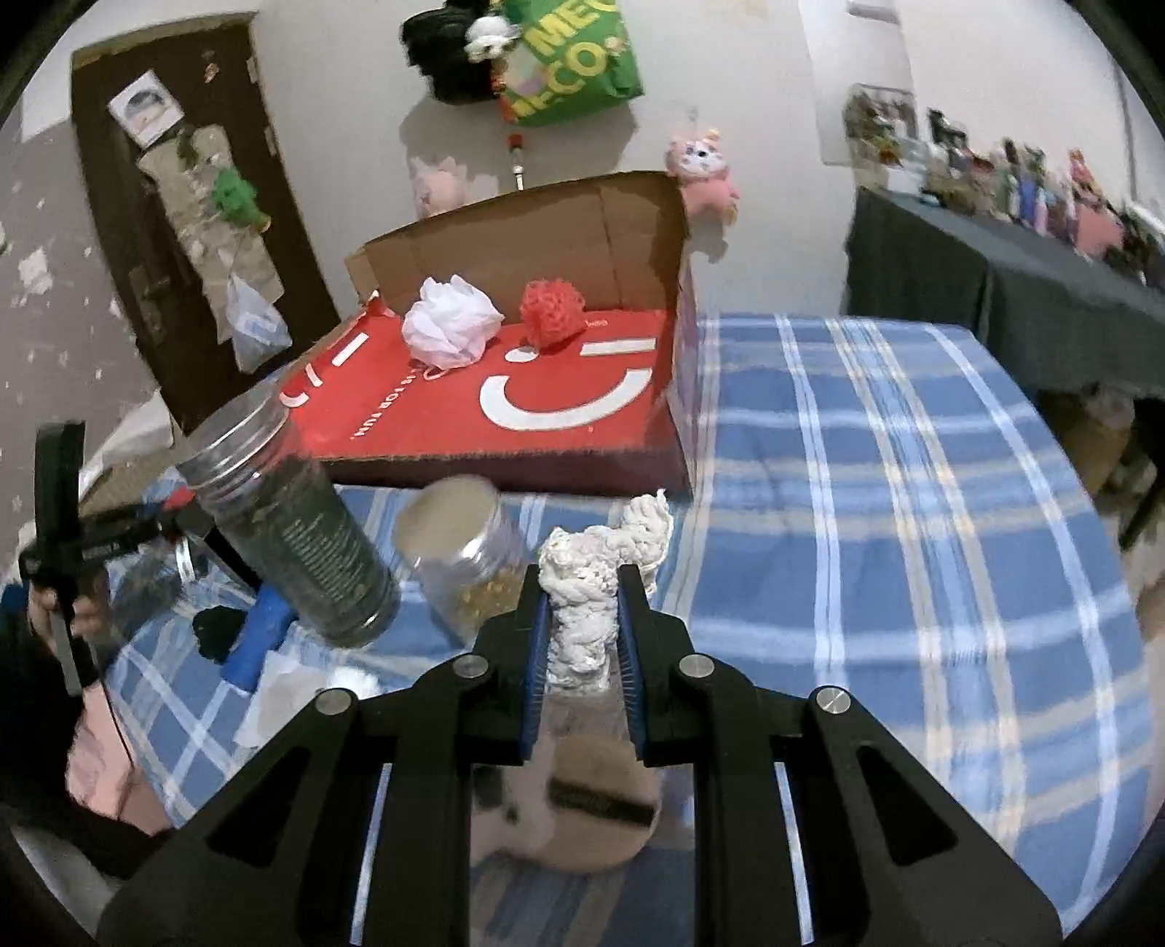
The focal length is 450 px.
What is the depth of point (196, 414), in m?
1.00
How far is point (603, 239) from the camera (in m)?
0.39
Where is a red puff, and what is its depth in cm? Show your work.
Position in the image: (552, 304)
Edges: (543, 280), (562, 342)
Apparent span = sqrt((562 - 543)^2 + (342 - 280)^2) = 65 px
Real span ≈ 5.6 cm
Distance = focal length * real span / apparent span = 450 * 5.6 / 65 = 38.8 cm
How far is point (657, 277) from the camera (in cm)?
39.7
